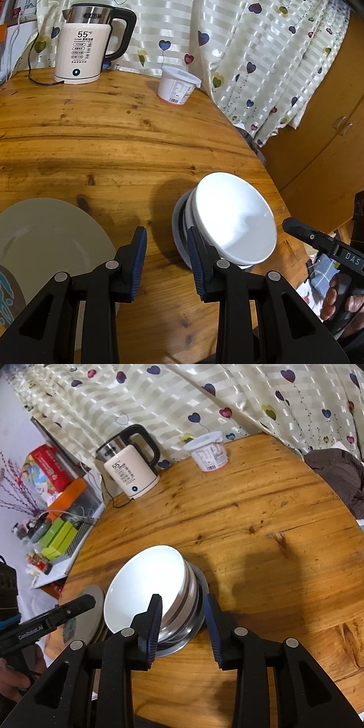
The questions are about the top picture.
**Which is the more distant of the round wooden table near (110, 134) and the grey plate near (46, 241)?**
Probably the round wooden table.

**how far past pixel (168, 289) is the white plastic tub near (179, 87), depth-wise**
9.5 inches more distance.

**I'm trying to figure out if pixel (209, 228) or pixel (216, 168) is closer to the camera. Which?**
Going with pixel (209, 228).

**Report the point-to-point distance between pixel (196, 314) and the grey plate near (46, 241).**
About 7.3 inches, straight-line.

**Depth of pixel (109, 83) from the viewer?**
Close to 15.8 inches.

**How far away from the viewer does pixel (50, 108) sit?**
9.8 inches or so.

